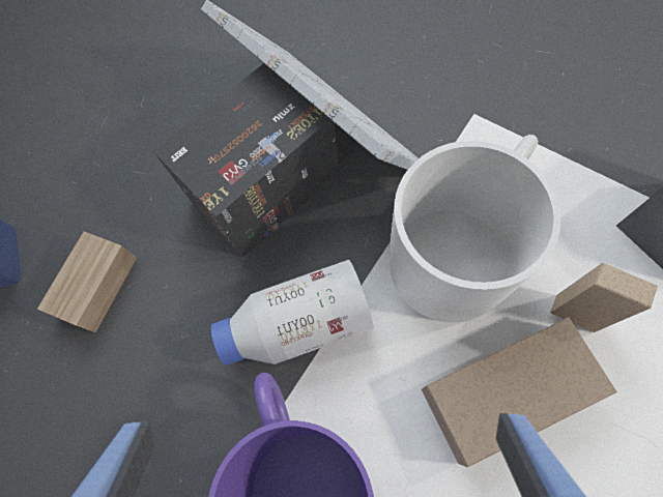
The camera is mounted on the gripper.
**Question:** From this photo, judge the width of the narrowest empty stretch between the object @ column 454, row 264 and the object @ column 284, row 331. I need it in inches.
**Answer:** 1 inch

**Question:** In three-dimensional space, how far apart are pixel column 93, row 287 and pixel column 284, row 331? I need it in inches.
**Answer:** 6 inches

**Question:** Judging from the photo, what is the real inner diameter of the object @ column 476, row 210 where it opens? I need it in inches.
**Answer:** 3 inches

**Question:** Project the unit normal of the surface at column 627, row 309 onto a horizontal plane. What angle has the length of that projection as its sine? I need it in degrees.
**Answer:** 90°

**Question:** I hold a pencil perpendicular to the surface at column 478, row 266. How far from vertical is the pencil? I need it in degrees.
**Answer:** 0°

